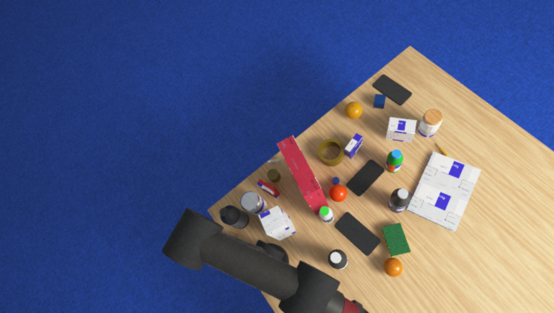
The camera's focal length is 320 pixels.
The book @ column 443, row 191 sits 112.4cm from the camera.
The real-world distance between the box @ column 401, row 130 and the point at column 436, row 162 is approximately 17.3cm.
The image puts the bottle @ column 398, row 200 at a depth of 102.2cm.
Seen from the camera, the box @ column 401, row 130 lies at a depth of 115.9cm.
From the lens, the point at column 434, row 214 is about 110.6cm away.
Looking at the point at column 330, row 67 and the point at column 266, row 237, the camera sits closer to the point at column 266, row 237.
